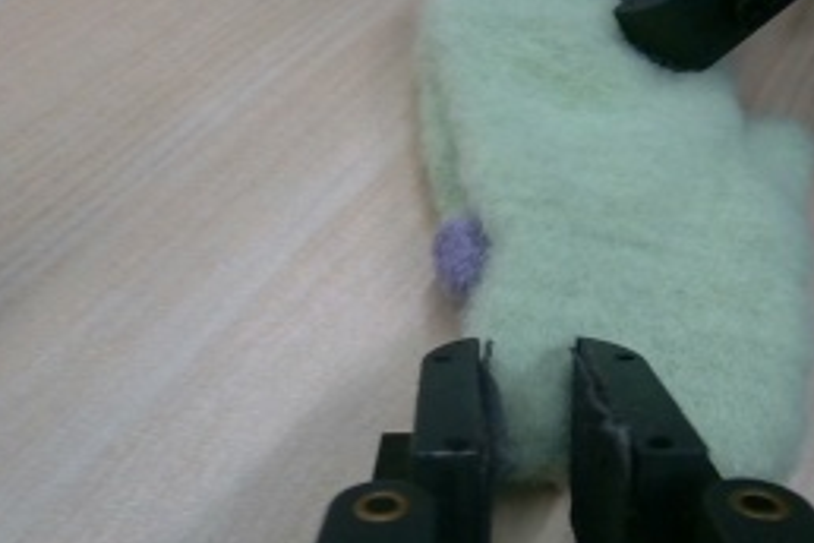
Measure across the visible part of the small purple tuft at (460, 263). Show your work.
Physical span ≈ 1.3 cm
Edge pixels: (460, 216), (460, 298)
Apparent span = 298 - 216 = 82 px
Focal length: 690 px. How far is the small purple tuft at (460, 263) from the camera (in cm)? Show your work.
Depth = focal length · physical span / apparent span = 690 · 1.3 / 82 = 10.9 cm
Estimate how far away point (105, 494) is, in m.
0.097
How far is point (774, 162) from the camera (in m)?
0.141
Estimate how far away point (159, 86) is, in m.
0.134
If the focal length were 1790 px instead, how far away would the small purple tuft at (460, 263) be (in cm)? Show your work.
Depth = focal length · physical span / apparent span = 1790 · 1.3 / 82 = 28.4 cm
